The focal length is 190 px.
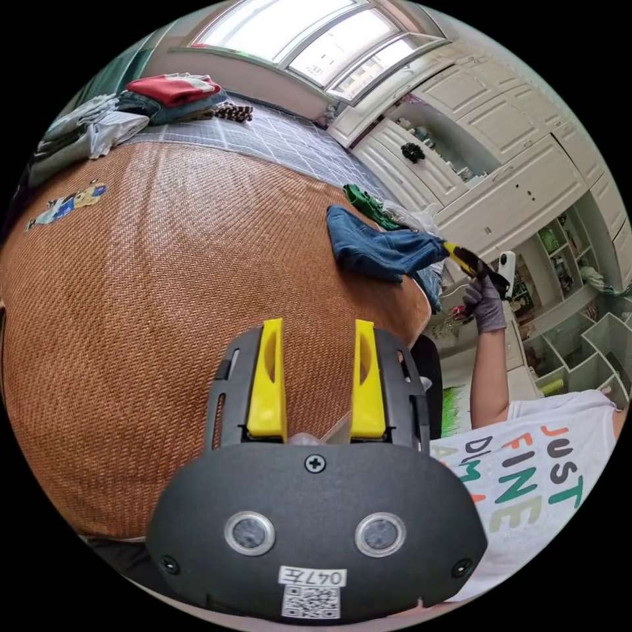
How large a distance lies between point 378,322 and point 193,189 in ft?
1.665

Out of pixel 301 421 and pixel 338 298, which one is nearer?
pixel 301 421

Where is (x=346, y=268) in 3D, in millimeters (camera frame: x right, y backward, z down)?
(72, -447, -129)

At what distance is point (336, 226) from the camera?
1.552 ft

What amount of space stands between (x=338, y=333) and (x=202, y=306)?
0.224 m

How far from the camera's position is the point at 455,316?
1.315m

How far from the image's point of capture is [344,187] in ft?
2.647

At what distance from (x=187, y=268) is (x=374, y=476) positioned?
0.902 feet

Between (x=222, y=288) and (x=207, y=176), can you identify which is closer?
(x=222, y=288)

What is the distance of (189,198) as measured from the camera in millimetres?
248

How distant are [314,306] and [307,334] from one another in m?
0.060

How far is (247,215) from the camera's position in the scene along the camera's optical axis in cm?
32.2

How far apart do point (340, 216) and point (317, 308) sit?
1.141 feet

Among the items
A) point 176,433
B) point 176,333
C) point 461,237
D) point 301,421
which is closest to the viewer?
point 176,433

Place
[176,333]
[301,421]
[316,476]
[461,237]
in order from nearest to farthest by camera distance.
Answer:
[316,476] → [176,333] → [301,421] → [461,237]

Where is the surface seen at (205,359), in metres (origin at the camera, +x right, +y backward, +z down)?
(-0.123, -0.179, 0.042)

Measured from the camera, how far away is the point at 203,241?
0.777 feet

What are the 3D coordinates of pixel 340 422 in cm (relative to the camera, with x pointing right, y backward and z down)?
(3.6, -26.9, 16.1)

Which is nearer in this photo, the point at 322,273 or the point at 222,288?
the point at 222,288

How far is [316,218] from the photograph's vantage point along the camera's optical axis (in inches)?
19.28

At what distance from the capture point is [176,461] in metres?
0.116

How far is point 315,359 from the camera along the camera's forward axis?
277 mm

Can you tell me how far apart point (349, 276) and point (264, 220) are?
235mm
